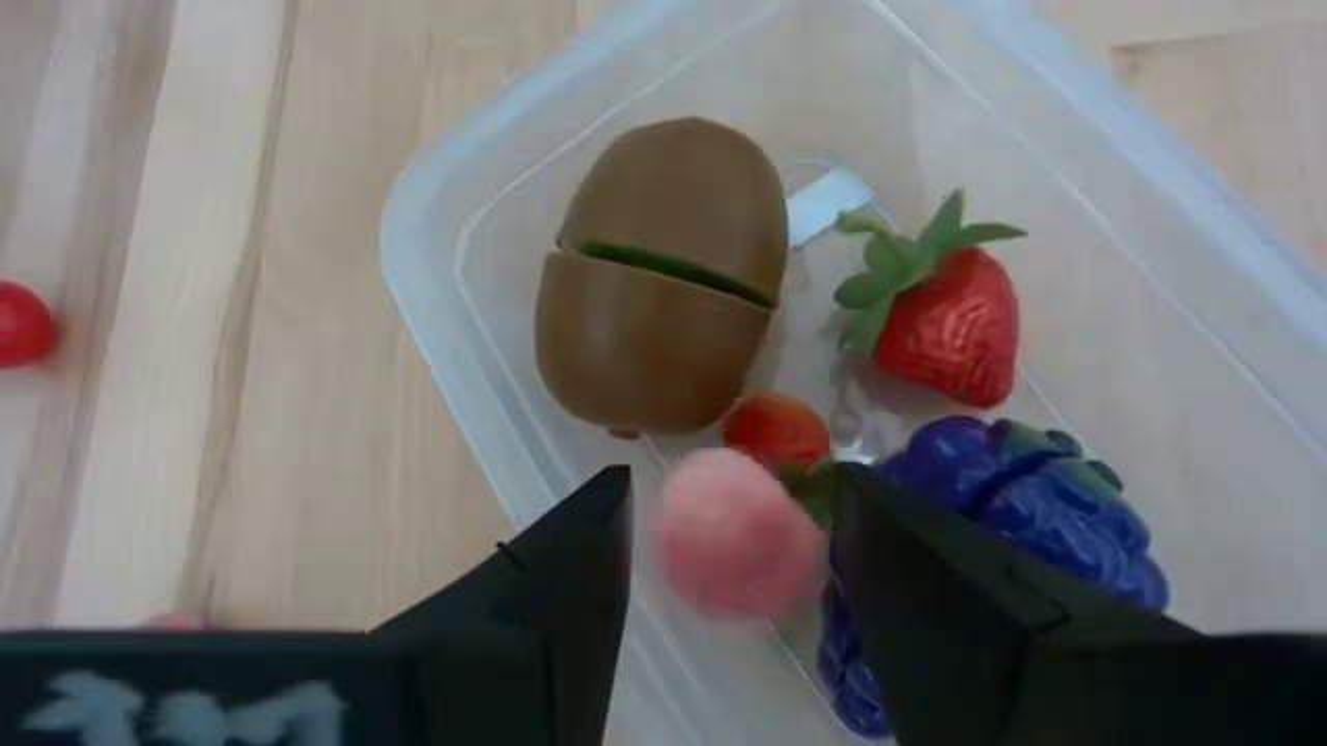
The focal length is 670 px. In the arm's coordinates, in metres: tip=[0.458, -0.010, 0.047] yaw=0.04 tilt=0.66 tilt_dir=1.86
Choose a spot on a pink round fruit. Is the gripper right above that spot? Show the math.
Pink round fruit: at (739, 533)
Going straight down, the gripper lands at: (733, 494)
Offset right in the image ≈ 0.001 m
Offset up in the image ≈ -0.006 m
Image right, in the arm's axes = (cos(yaw), sin(yaw)) = (cos(0.04), sin(0.04)) = (0.999, 0.040)
Image up, in the arm's axes = (-sin(yaw), cos(yaw)) = (-0.040, 0.999)
Move = offset right × image right + offset up × image up = 0.001 × (0.999, 0.040) + (-0.006) × (-0.040, 0.999) = (0.001, -0.006) m
Goal = tip + move = (0.458, -0.010) + (0.001, -0.006) = (0.459, -0.016) m
Length of the move = √(0.001² + (-0.006)²) = 0.006 m
Lined up (within 0.02 m)? 0.006 < 0.02, so yes
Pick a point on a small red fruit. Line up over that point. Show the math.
Small red fruit: at (778, 432)
Going straight down, the gripper lands at: (733, 494)
Offset right in the image ≈ 0.008 m
Offset up in the image ≈ 0.015 m
Image right, in the arm's axes = (cos(yaw), sin(yaw)) = (cos(0.04), sin(0.04)) = (0.999, 0.040)
Image up, in the arm's axes = (-sin(yaw), cos(yaw)) = (-0.040, 0.999)
Move = offset right × image right + offset up × image up = 0.008 × (0.999, 0.040) + 0.015 × (-0.040, 0.999) = (0.007, 0.015) m
Goal = tip + move = (0.458, -0.010) + (0.007, 0.015) = (0.465, 0.005) m
Length of the move = √(0.007² + 0.015²) = 0.017 m
Lined up already (within 0.02 m)? 0.017 < 0.02, so yes
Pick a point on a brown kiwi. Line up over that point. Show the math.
Brown kiwi: at (662, 270)
Going straight down, the gripper lands at: (733, 494)
Offset right in the image ≈ -0.011 m
Offset up in the image ≈ 0.041 m
Image right, in the arm's axes = (cos(yaw), sin(yaw)) = (cos(0.04), sin(0.04)) = (0.999, 0.040)
Image up, in the arm's axes = (-sin(yaw), cos(yaw)) = (-0.040, 0.999)
Move = offset right × image right + offset up × image up = -0.011 × (0.999, 0.040) + 0.041 × (-0.040, 0.999) = (-0.013, 0.041) m
Goal = tip + move = (0.458, -0.010) + (-0.013, 0.041) = (0.445, 0.031) m
Length of the move = √((-0.013)² + 0.041²) = 0.043 m
Lined up already (within 0.02 m)? 0.043 ≥ 0.02, so no
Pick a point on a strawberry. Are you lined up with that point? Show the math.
Strawberry: at (944, 322)
Going straight down, the gripper lands at: (733, 494)
Offset right in the image ≈ 0.041 m
Offset up in the image ≈ 0.034 m
Image right, in the arm's axes = (cos(yaw), sin(yaw)) = (cos(0.04), sin(0.04)) = (0.999, 0.040)
Image up, in the arm's axes = (-sin(yaw), cos(yaw)) = (-0.040, 0.999)
Move = offset right × image right + offset up × image up = 0.041 × (0.999, 0.040) + 0.034 × (-0.040, 0.999) = (0.040, 0.036) m
Goal = tip + move = (0.458, -0.010) + (0.040, 0.036) = (0.498, 0.026) m
Length of the move = √(0.040² + 0.036²) = 0.054 m
Lined up (within 0.02 m)? 0.054 ≥ 0.02, so no
